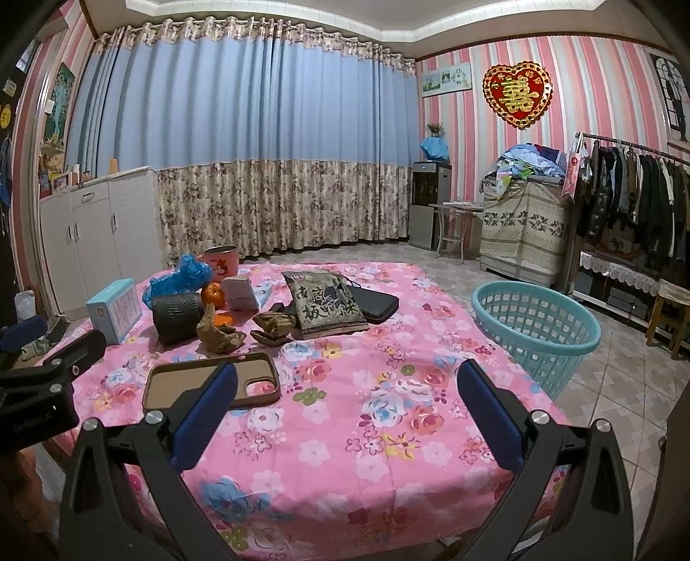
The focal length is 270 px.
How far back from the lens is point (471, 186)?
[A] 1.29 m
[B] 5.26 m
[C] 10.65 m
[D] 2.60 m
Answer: D
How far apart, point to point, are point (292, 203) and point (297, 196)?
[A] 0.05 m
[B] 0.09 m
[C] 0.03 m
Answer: B
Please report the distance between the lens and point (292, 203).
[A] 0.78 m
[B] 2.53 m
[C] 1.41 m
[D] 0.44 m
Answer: B
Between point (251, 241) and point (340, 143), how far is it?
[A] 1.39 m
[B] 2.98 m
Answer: A
